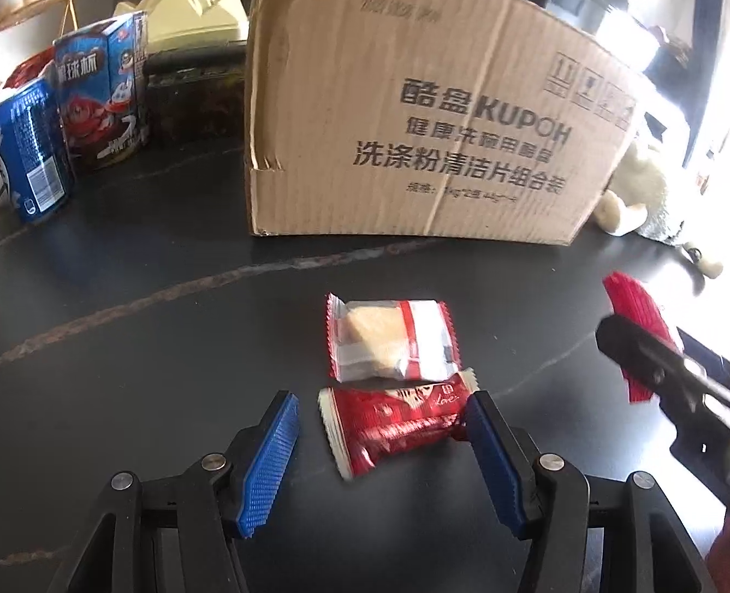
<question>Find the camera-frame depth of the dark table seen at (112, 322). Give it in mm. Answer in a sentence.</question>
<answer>The camera is separated from the dark table seen at (112, 322) by 137 millimetres.</answer>
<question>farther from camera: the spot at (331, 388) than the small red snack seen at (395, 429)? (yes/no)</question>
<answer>Yes</answer>
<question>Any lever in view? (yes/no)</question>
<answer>No</answer>
